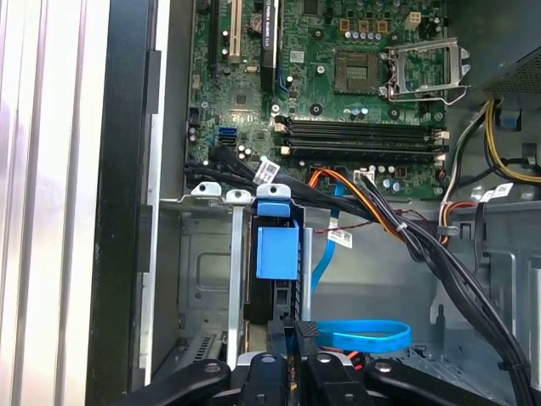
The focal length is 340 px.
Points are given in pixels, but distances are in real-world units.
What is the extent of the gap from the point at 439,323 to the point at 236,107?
0.286 m

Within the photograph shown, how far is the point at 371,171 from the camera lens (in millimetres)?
299

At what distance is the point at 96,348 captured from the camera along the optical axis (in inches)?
5.84

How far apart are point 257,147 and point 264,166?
0.078 metres

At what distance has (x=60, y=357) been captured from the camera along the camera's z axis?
314 millimetres

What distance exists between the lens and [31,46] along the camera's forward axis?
1.107 ft

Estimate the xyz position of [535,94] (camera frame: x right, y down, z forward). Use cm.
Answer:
(23.7, -9.7, 30.1)

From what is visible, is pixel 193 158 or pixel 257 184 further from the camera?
pixel 193 158

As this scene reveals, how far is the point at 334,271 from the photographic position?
33.0cm

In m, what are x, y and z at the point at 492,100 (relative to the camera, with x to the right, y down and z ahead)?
(0.209, -0.097, 0.315)

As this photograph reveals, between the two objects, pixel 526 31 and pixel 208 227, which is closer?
pixel 526 31

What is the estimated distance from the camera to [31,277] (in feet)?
1.045

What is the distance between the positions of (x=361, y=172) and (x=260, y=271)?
164 mm

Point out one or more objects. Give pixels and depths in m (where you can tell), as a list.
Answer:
- light blue flat data cable (366, 336)
- green motherboard (338, 83): 0.323 m
- grey metal drive cage (203, 271): 0.321 m
- disk (276, 252): 0.170 m

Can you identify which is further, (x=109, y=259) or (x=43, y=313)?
(x=43, y=313)

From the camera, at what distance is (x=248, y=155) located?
0.312 m

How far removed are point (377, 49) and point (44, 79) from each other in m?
0.331

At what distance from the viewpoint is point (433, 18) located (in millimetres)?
327
